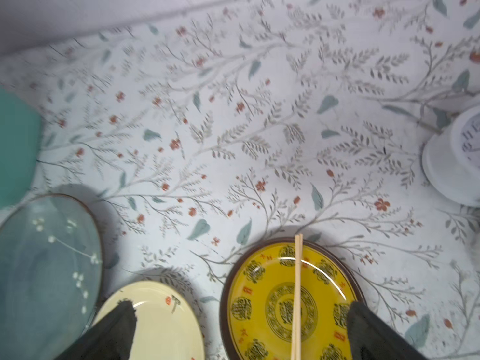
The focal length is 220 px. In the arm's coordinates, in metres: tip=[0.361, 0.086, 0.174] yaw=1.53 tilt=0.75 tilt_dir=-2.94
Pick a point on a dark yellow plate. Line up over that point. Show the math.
Dark yellow plate: at (258, 293)
Where the gripper would land: (274, 277)
Gap right in the image ≈ -0.019 m
Gap up in the image ≈ -0.018 m
Image right, in the arm's axes = (cos(yaw), sin(yaw)) = (cos(1.53), sin(1.53)) = (0.041, 0.999)
Image up, in the arm's axes = (-sin(yaw), cos(yaw)) = (-0.999, 0.041)
Move = gap right × image right + gap up × image up = -0.019 × (0.041, 0.999) + (-0.018) × (-0.999, 0.041) = (0.017, -0.020) m
Target = tip + move = (0.361, 0.086) + (0.017, -0.020) = (0.378, 0.066) m
Length of the move = √(0.017² + (-0.020)²) = 0.026 m
Lined up to begin with (within 0.02 m)? 0.026 ≥ 0.02, so no
